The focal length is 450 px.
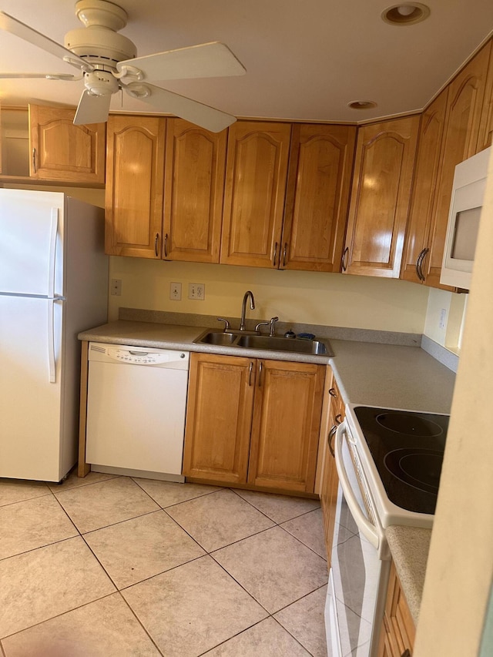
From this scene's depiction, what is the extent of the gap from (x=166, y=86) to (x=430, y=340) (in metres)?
2.06

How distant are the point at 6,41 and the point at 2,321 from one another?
1342 millimetres

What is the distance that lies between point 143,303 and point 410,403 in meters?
1.99

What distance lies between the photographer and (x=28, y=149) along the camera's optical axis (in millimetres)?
2963

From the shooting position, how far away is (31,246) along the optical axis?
2.37 meters

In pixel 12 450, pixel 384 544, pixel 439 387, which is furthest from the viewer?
pixel 12 450

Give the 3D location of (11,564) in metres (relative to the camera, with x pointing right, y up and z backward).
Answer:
(-1.03, -1.03, -1.95)

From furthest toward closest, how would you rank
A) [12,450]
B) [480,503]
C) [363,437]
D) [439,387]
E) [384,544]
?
[12,450]
[439,387]
[363,437]
[384,544]
[480,503]

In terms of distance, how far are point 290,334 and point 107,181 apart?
1496 mm

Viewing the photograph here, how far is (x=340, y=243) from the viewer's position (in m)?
2.63

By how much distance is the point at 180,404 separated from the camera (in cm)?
262

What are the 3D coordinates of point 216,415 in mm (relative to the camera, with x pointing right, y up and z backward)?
(-174, -510, -2613)

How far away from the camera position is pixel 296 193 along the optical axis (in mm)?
2637

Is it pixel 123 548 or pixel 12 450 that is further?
pixel 12 450

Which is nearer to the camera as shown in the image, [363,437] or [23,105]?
[363,437]

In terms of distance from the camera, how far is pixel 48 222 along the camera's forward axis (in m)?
2.35

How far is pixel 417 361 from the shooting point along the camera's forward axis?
2516 millimetres

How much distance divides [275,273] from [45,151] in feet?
5.26

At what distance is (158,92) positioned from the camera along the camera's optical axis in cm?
157

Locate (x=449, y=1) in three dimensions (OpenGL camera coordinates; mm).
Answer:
(615, 989, -1350)

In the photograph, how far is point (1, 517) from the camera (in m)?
2.28

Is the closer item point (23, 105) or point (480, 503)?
point (480, 503)

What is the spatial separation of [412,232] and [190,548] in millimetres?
1939
